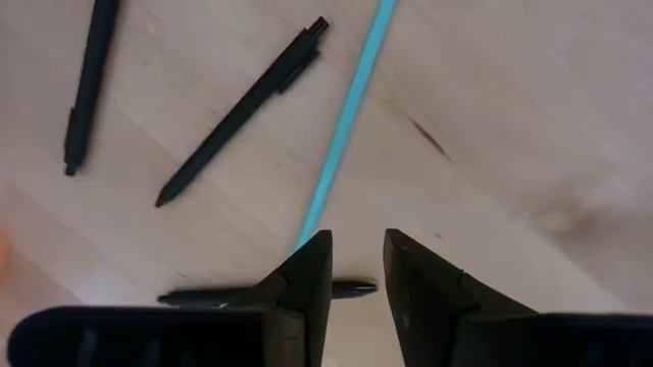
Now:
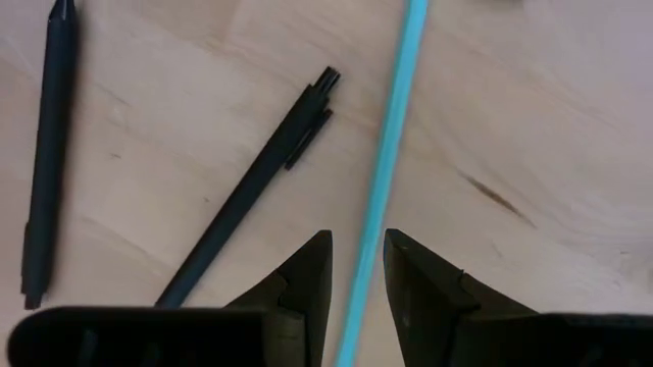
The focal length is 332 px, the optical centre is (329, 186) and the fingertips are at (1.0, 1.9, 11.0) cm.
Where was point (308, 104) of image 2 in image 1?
[301, 44]
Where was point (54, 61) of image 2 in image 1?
out of view
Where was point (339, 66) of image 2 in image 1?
[328, 18]
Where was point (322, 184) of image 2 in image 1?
[304, 109]
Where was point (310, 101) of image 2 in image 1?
[303, 42]
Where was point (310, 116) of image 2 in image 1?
[301, 54]
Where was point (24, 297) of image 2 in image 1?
[66, 165]
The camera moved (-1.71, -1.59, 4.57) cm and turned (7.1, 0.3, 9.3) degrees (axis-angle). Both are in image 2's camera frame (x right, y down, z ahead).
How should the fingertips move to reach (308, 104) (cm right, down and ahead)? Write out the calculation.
Match in image 1: (301, 44)
Lens distortion: small
Corrected for the turn = (301, 44) rotated by (-7.1, -0.3, -9.3) degrees = (282, 96)
Disparity in x = 282 - 308 = -26 px
Pixels from centre = 282 - 329 = -47 px
Depth = (focal length * move right - pixels from centre * move ahead) / disparity = (332 * (-1.71) - (-47) * 4.57) / (-26) = (-567.72 - (-214.79)) / (-26) = -352.93 / (-26) = 13.6 cm
Right of the camera = (x - centre x) * depth / focal length = (308 - 329) * 13.6 / 332 = -0.9 cm
Down from the camera = (y - centre y) * depth / focal length = (104 - 186) * 13.6 / 332 = -3.4 cm
Offset = (right, down, depth) - fingertips = (-0.9, -3.4, 13.6) - (1.0, 1.9, 11.0) = (-1.9, -5.3, 2.6) cm
Between the fingers? no
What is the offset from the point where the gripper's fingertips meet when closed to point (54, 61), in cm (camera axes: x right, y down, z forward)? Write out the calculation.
Match in image 1: out of view, so can't triangulate
Depth by eye: about 13.9 cm
Right of the camera: about -11.7 cm
Down from the camera: about -5.3 cm
Offset = (right, down, depth) - fingertips = (-11.7, -5.3, 13.9) - (1.0, 1.9, 11.0) = (-12.7, -7.2, 2.9) cm
Between the fingers? no
